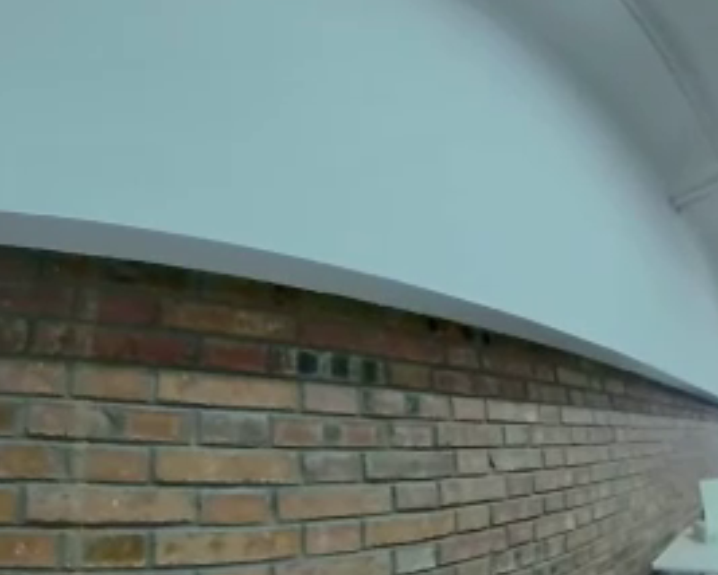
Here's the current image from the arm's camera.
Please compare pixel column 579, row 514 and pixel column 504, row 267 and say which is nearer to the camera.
Pixel column 504, row 267.
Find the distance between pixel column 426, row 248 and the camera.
Roughly 29.2 inches.
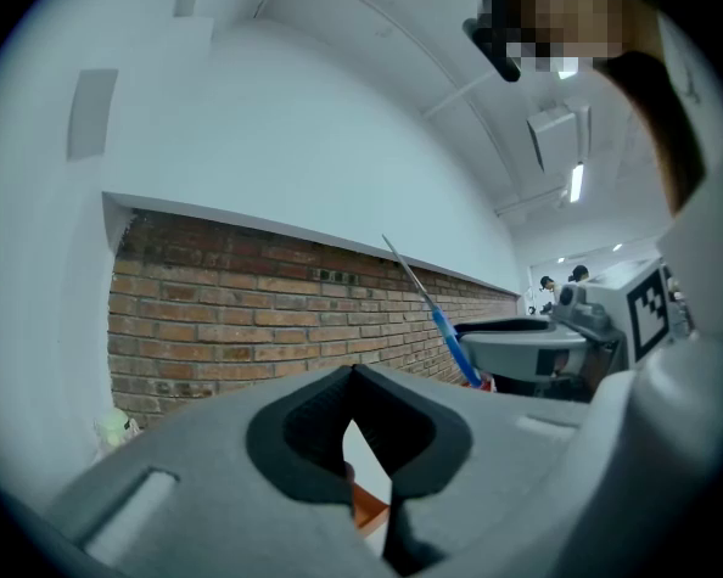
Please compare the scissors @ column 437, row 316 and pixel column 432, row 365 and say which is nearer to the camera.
The scissors @ column 437, row 316.
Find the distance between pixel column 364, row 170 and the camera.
Roughly 28.8 inches.
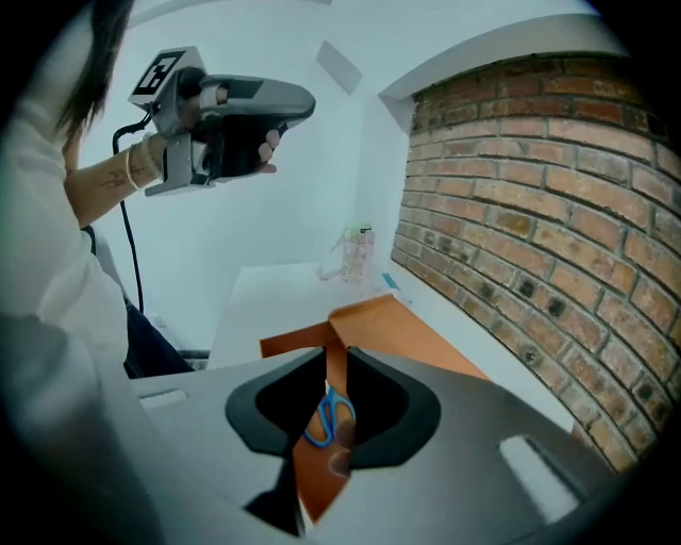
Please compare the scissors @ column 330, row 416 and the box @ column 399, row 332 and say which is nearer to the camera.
The scissors.
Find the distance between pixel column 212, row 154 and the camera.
Roughly 4.5 inches.
